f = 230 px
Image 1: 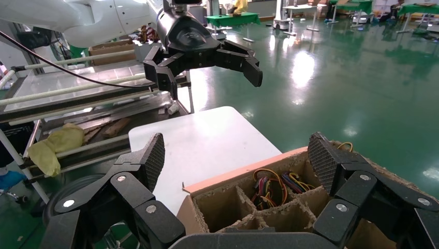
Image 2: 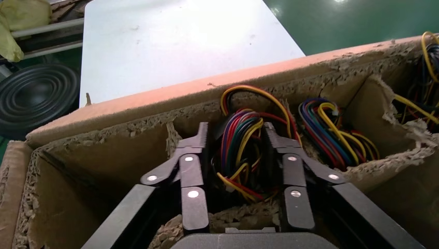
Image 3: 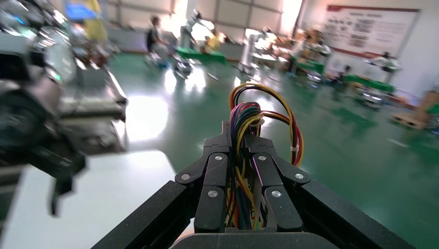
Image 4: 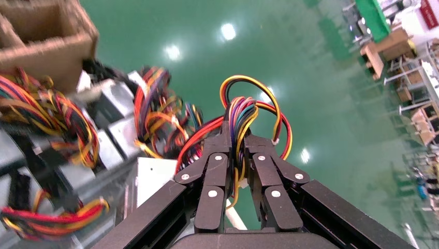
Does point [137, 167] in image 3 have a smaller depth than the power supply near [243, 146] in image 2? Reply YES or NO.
NO

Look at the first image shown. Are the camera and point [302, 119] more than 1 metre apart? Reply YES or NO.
YES

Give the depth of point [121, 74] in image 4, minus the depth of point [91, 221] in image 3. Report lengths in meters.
-0.35 metres

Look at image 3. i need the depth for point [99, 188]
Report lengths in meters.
0.88 metres

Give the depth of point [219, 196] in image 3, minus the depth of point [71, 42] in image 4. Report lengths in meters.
-0.28 metres

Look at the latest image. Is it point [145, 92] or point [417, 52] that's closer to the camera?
Point [145, 92]

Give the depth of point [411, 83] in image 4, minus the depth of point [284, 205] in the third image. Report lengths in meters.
5.59 metres

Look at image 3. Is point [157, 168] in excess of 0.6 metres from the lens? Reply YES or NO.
YES

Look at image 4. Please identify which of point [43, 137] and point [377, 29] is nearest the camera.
Point [43, 137]

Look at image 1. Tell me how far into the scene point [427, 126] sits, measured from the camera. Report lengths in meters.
2.35 metres

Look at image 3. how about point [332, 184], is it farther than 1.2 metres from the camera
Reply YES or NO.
YES

